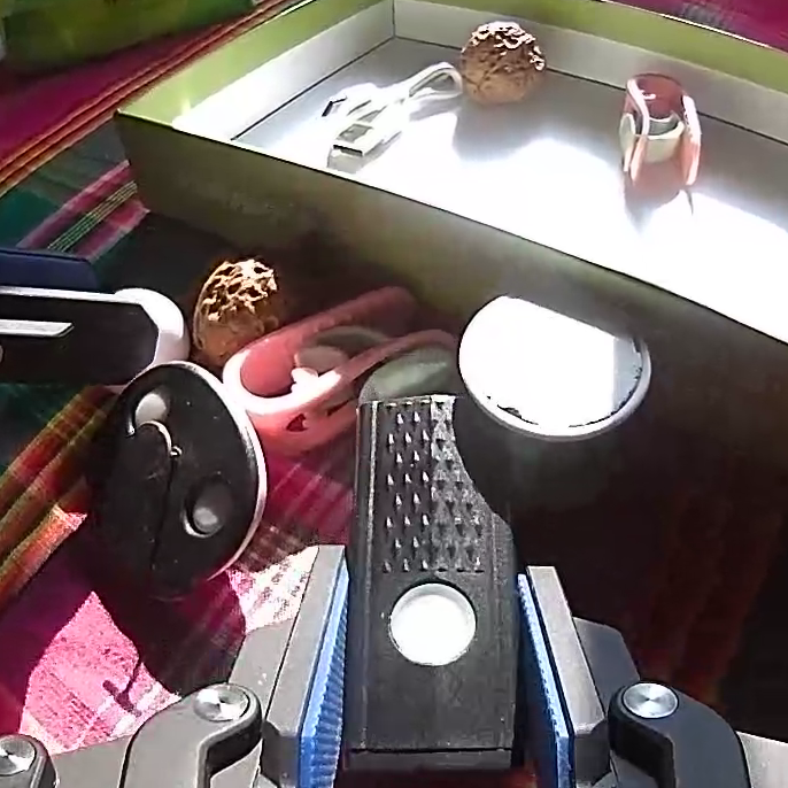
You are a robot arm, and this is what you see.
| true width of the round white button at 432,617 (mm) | 13 |
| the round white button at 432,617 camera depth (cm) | 10 |
